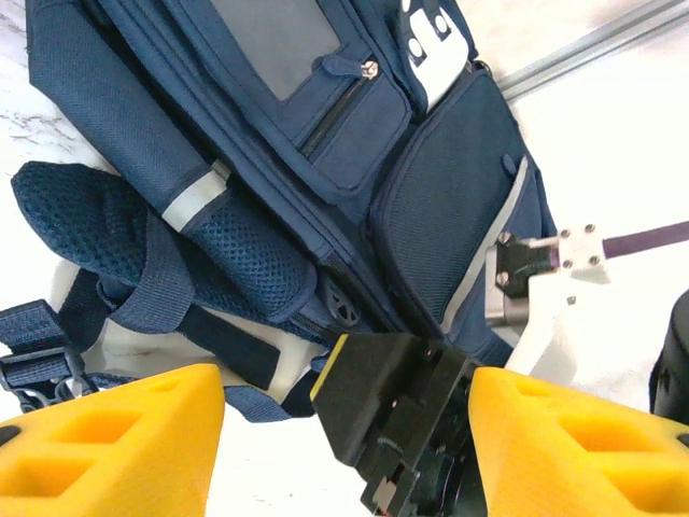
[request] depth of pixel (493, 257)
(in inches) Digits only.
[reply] 7.6
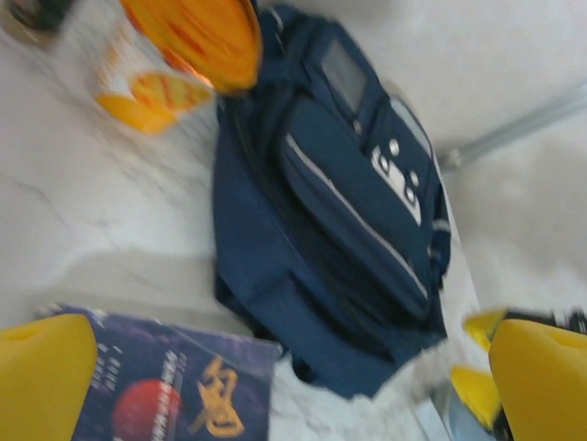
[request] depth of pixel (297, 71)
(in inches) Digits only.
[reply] 16.0
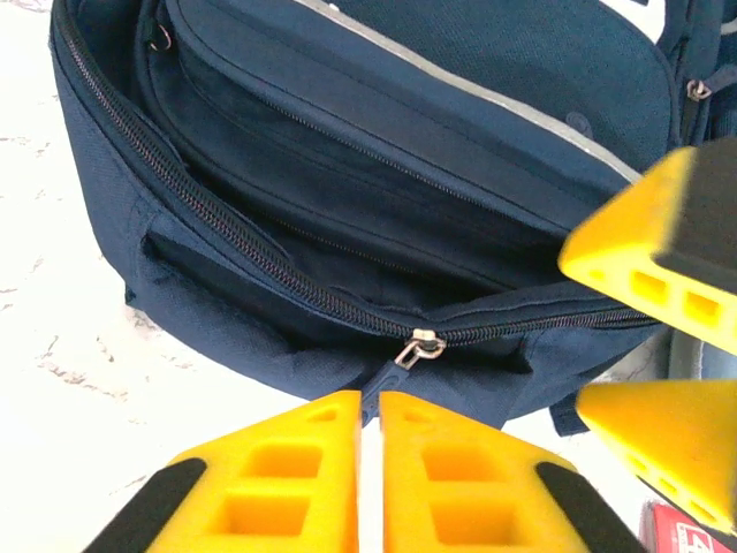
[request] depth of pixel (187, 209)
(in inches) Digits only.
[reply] 5.3
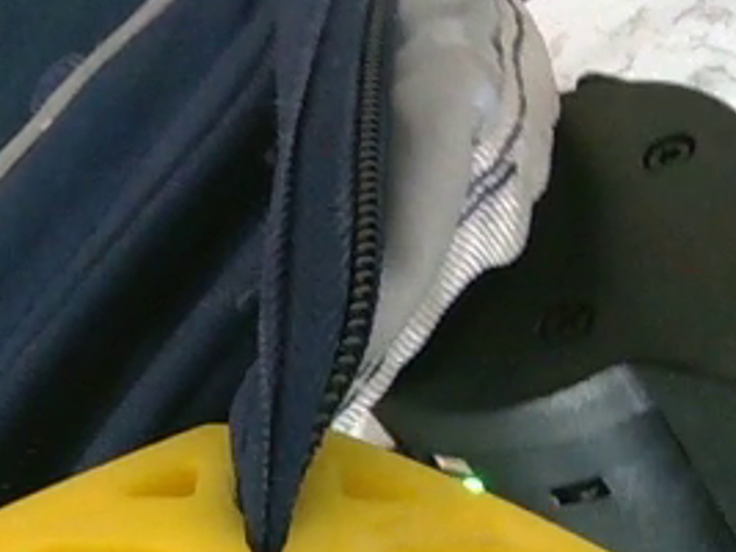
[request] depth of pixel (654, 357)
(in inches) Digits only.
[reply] 4.3
